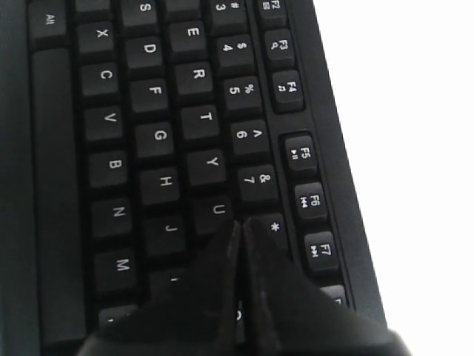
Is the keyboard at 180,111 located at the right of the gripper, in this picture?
No
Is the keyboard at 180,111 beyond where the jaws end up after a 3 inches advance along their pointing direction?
No
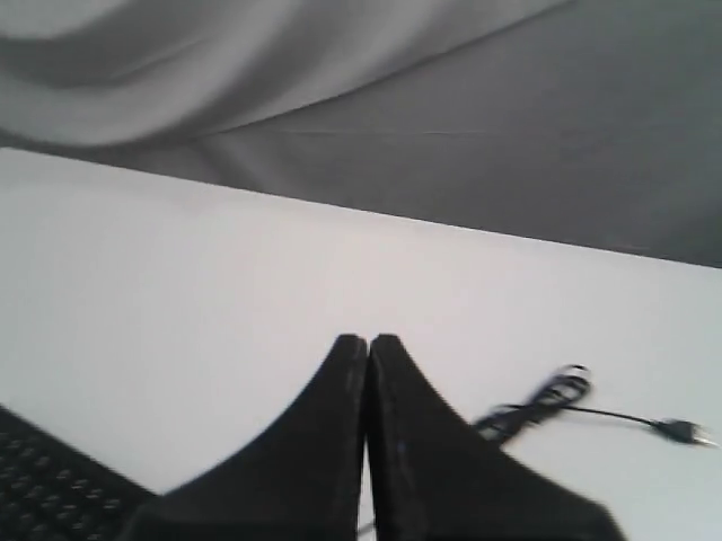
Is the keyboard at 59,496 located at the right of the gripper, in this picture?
No
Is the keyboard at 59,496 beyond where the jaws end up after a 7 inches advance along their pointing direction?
Yes
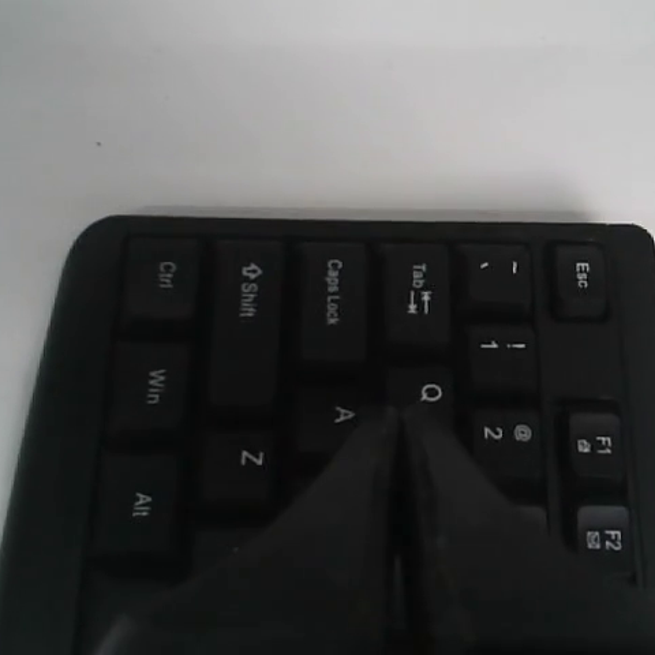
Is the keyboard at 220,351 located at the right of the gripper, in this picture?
No
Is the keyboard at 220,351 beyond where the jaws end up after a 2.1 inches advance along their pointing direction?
No
